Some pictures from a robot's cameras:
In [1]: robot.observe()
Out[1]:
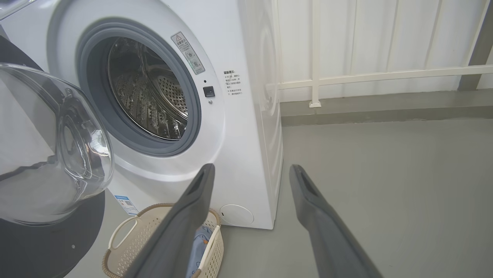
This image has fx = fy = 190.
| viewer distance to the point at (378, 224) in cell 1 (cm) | 54 |
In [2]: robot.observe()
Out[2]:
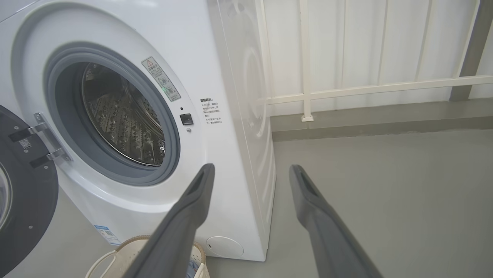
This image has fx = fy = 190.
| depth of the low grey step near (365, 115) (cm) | 102 |
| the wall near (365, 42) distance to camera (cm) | 87 |
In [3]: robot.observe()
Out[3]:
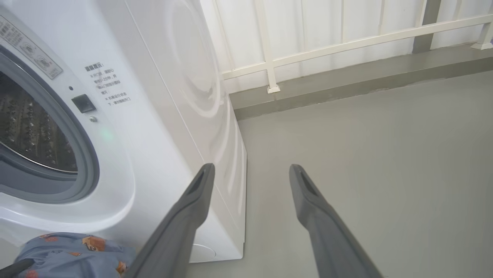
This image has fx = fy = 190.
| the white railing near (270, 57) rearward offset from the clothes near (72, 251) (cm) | 61 |
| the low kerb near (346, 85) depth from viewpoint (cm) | 88 |
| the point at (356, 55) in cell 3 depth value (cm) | 98 |
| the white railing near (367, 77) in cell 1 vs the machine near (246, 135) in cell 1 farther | white railing |
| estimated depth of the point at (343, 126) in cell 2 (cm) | 97 |
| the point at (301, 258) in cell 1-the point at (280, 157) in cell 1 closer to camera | point at (301, 258) in cell 1 |
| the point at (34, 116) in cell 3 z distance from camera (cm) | 47 |
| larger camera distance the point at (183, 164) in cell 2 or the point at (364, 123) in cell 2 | point at (364, 123) in cell 2 |
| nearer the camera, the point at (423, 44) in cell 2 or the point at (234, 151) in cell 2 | point at (234, 151) in cell 2 |
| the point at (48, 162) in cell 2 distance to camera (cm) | 45 |
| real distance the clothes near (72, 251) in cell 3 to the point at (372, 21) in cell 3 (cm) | 123 |
